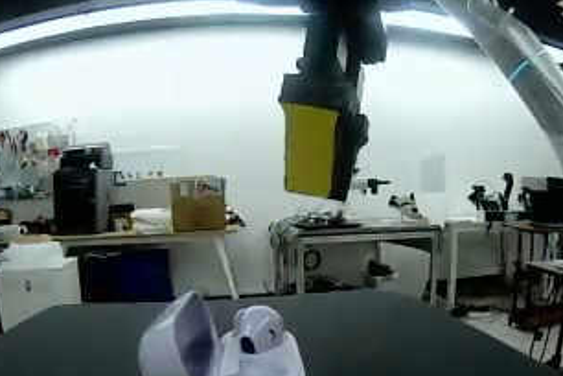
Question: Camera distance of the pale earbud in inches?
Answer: Approx. 4.4 in

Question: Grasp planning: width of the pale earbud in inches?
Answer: Approx. 0.6 in

